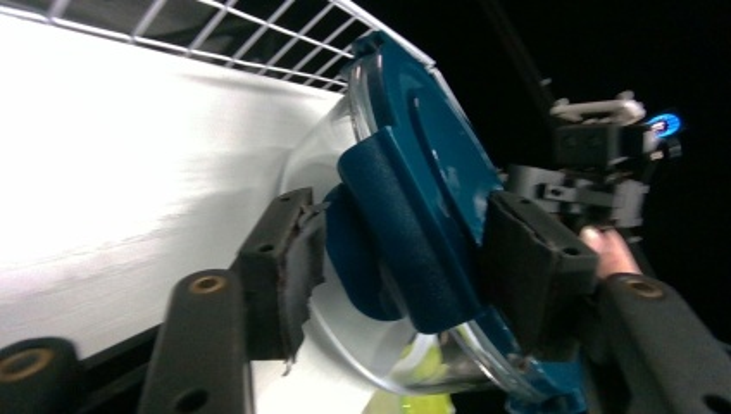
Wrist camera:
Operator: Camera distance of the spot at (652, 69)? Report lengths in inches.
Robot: 37.0in.
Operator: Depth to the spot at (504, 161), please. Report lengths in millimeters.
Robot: 1154mm.
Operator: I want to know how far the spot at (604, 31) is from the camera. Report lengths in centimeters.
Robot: 97.8cm.
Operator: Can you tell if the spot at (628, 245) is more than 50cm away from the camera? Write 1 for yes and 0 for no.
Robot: 0
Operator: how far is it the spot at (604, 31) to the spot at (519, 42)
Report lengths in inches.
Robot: 8.3in.
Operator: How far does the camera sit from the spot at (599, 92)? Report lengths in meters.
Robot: 1.009m.
